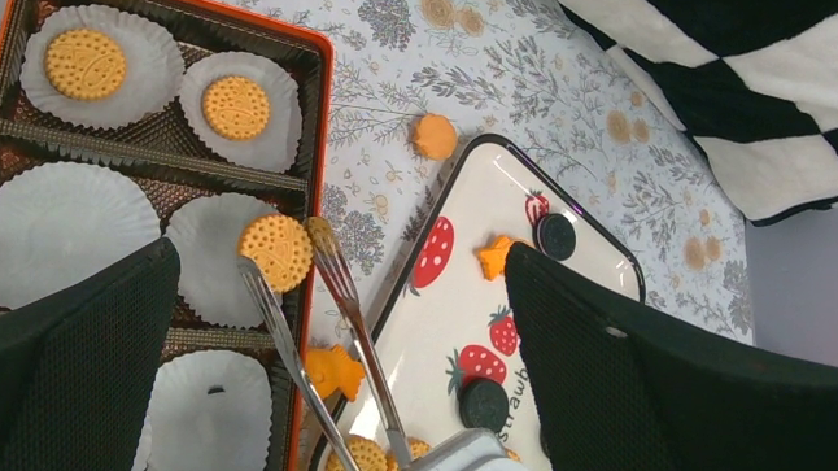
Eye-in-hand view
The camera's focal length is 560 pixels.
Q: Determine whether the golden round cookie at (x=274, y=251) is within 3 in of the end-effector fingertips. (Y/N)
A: N
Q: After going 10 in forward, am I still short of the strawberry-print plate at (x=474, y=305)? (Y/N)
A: N
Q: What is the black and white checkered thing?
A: It is a piece of fabric, like a cloth or towel.
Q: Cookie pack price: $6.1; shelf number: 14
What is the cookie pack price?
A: $6.1
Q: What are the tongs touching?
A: The tongs are touching a round golden cookie.
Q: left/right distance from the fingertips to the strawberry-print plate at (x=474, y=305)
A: 4.3 in to the right
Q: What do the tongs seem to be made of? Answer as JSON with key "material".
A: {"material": "metal"}
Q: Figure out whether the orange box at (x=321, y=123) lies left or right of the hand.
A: Left
